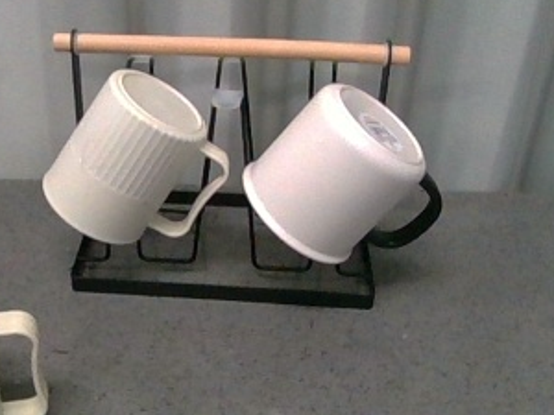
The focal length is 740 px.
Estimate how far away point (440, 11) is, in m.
0.645
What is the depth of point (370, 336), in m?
0.516
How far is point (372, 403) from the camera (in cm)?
46.3
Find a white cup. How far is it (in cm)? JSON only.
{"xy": [340, 166], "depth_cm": 45.3}
